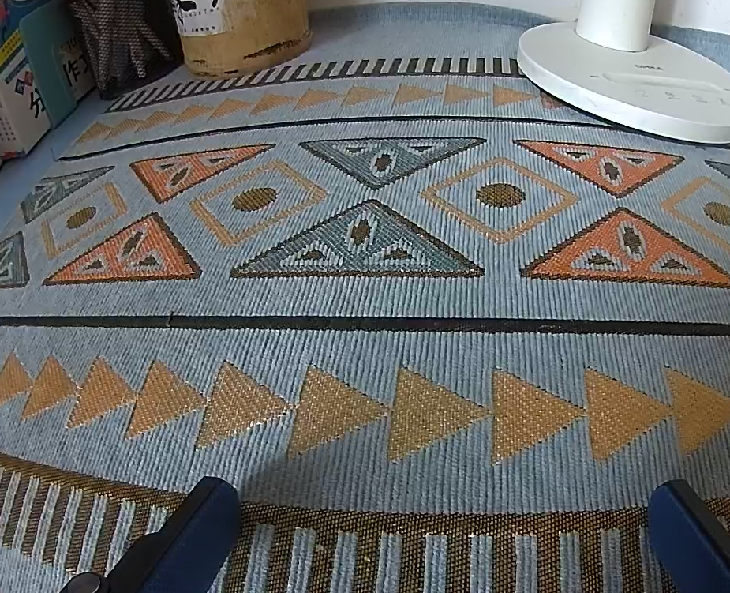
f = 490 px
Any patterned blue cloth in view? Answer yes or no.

Yes

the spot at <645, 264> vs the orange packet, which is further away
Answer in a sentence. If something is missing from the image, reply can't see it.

can't see it

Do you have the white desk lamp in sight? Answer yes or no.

Yes

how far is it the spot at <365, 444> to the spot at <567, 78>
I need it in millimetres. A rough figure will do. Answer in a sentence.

From the spot at <365, 444> to the spot at <567, 78> it is 211 mm.

